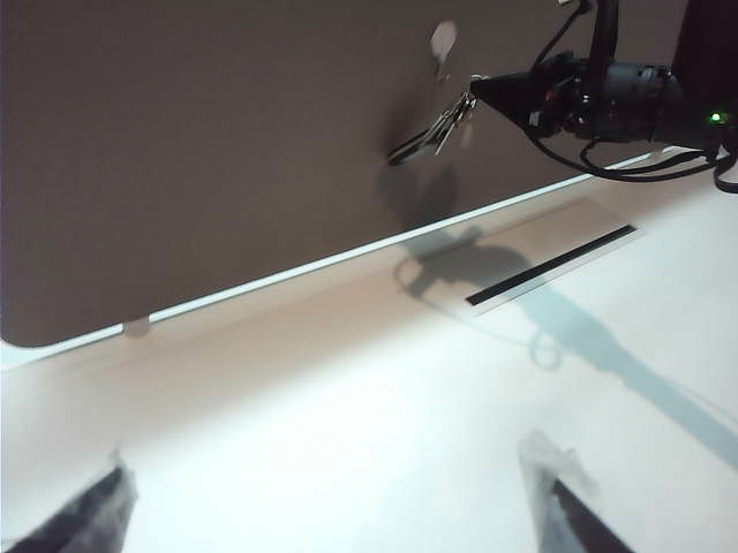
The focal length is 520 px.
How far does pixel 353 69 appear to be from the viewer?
0.457 m

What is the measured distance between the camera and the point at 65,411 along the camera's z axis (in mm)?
408

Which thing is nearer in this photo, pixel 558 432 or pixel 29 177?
pixel 29 177

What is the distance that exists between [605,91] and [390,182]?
0.242 m

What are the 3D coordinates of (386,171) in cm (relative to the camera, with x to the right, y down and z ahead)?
(0.9, -11.5, 56.0)

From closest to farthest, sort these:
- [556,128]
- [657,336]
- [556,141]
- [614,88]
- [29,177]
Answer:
[29,177], [614,88], [556,128], [657,336], [556,141]

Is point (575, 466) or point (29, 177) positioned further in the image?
point (575, 466)

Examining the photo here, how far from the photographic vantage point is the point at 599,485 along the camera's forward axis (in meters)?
0.432

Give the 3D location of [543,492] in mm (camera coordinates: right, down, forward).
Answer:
(131, 171, 419)

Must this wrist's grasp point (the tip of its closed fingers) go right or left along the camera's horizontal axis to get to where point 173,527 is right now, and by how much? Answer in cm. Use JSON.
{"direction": "left", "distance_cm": 12.9}

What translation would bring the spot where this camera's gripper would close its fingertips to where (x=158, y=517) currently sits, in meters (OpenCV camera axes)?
(-0.140, 0.125, 0.262)

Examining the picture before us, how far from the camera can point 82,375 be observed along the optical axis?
437 millimetres

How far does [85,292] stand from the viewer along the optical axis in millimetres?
419

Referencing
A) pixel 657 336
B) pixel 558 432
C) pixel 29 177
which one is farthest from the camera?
pixel 657 336

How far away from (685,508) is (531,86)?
36.5 cm

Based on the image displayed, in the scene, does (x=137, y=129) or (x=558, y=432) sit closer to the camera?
(x=137, y=129)

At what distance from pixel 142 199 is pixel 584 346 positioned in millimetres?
454

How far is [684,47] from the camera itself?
35.6 cm

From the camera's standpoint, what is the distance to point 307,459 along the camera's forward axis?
1.342ft

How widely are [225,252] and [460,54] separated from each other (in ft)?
1.000

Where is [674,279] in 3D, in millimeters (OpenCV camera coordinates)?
(391, 2, 698)

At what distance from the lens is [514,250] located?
696 mm

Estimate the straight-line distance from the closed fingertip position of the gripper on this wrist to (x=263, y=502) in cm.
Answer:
31.6

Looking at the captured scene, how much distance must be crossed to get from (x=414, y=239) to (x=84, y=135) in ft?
1.356

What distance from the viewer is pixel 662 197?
2.951 ft

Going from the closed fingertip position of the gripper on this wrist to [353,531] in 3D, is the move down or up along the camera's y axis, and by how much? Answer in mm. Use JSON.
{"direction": "down", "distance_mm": 141}

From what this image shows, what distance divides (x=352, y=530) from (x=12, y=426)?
0.264 meters
